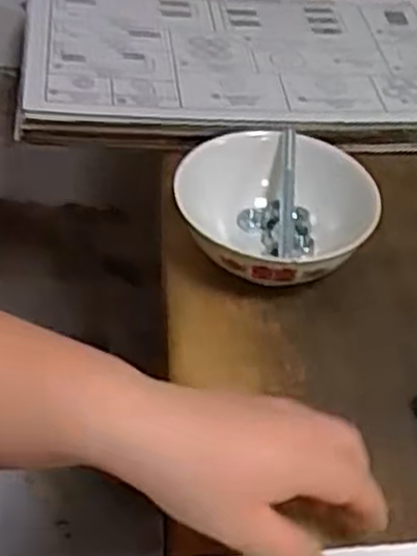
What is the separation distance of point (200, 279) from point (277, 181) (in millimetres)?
92

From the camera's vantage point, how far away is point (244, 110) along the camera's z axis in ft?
2.070

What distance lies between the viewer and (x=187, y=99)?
646mm

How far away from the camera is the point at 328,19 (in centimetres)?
76.1

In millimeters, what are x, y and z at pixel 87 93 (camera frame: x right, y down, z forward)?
(-92, -142, 627)

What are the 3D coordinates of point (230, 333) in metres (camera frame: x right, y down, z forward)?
(0.015, 0.035, 0.501)

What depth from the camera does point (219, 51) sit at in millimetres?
709

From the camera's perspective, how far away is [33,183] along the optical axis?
3.109 ft

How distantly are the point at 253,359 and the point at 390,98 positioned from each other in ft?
0.985

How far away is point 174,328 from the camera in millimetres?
506

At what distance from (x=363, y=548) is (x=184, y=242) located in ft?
0.797

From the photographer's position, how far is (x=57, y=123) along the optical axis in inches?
23.95

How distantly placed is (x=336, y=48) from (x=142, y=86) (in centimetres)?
20.1

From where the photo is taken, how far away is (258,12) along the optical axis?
75.6cm

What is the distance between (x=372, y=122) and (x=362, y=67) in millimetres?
81

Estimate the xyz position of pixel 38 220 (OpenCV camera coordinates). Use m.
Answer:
(-0.206, -0.070, 0.995)

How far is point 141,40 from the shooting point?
0.682 meters

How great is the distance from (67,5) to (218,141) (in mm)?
247
